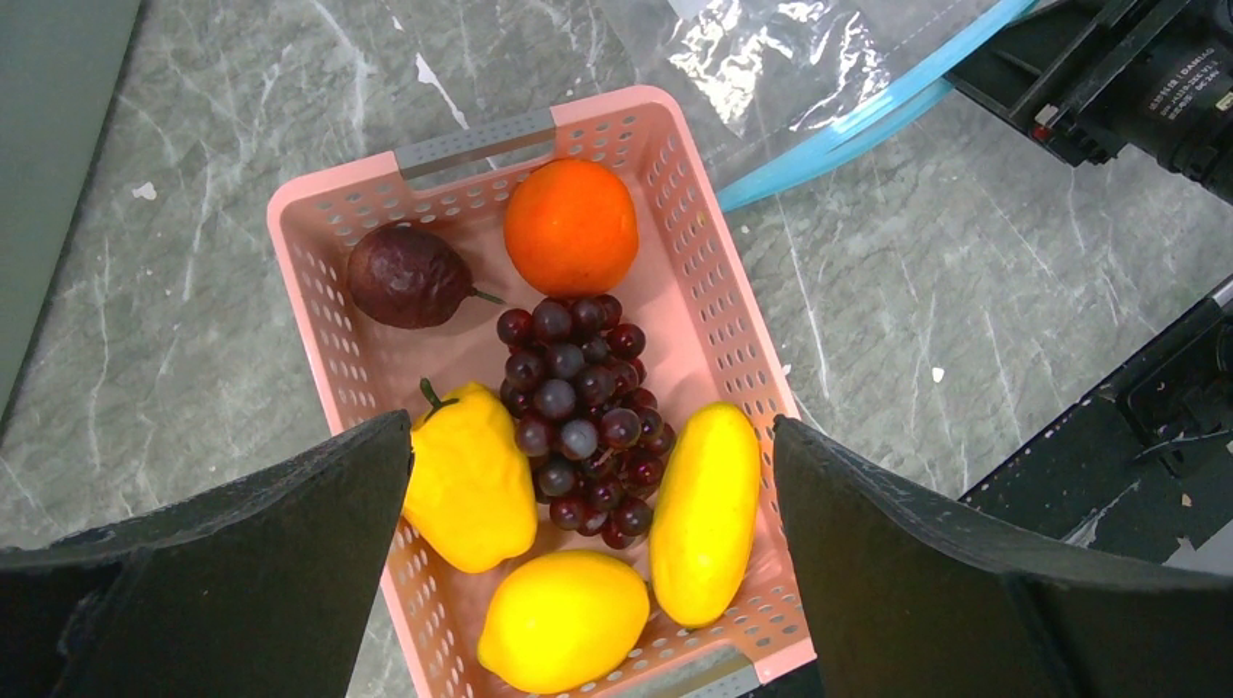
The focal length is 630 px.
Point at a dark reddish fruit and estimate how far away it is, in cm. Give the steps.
Position in the image: (409, 275)
Edges: (364, 237), (446, 319)
Apparent size = √((446 − 364)² + (319 − 237)²) = 116 px
Actual size ≈ 6.0 cm
Depth = focal length × actual size ÷ apparent size = 630 × 6.0 ÷ 116 = 32.6 cm
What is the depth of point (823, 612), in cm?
11.2
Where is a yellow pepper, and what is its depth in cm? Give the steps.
Position in the image: (468, 505)
Edges: (467, 572), (478, 385)
Apparent size = √((478 − 467)² + (572 − 385)²) = 187 px
Actual size ≈ 9.4 cm
Depth = focal length × actual size ÷ apparent size = 630 × 9.4 ÷ 187 = 31.7 cm
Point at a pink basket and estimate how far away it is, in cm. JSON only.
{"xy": [687, 297], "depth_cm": 38.8}
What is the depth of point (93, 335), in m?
0.348
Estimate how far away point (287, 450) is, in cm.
35.5
